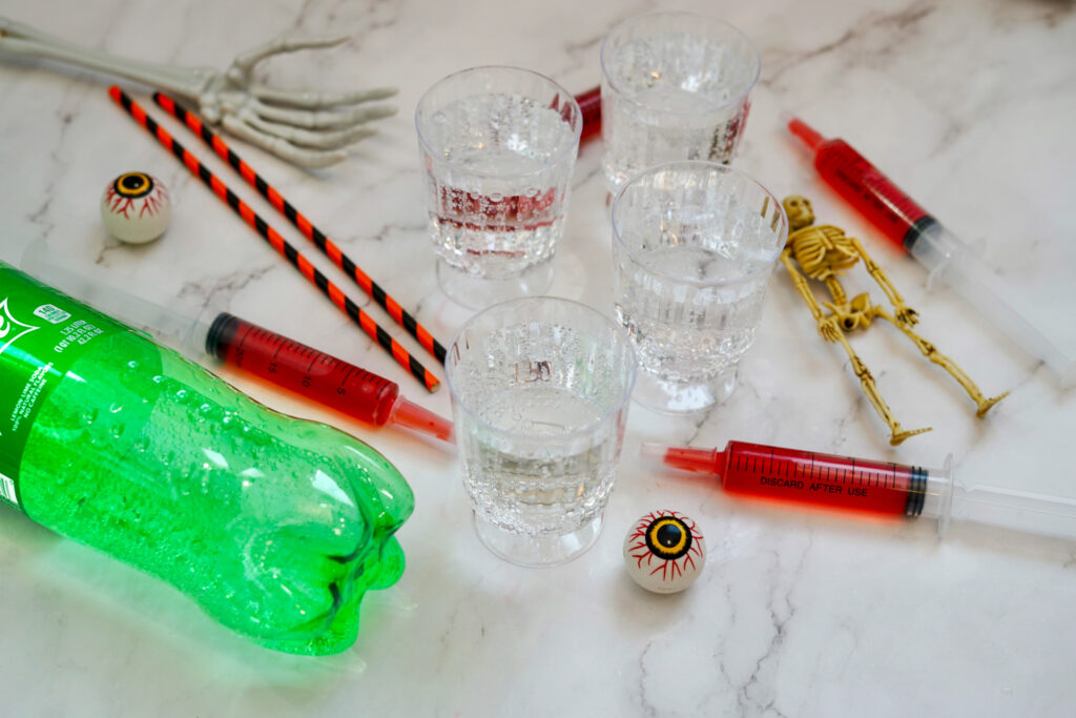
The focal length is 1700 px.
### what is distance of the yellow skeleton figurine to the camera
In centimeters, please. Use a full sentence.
The estimated depth of the yellow skeleton figurine from the camera is 70.9 centimeters.

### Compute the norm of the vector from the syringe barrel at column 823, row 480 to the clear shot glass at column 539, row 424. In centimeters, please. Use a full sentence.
The Euclidean distance from the syringe barrel at column 823, row 480 to the clear shot glass at column 539, row 424 measures 11.1 centimeters.

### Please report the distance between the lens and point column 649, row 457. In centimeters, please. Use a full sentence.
Point column 649, row 457 lies at roughly 66.2 centimeters from the camera.

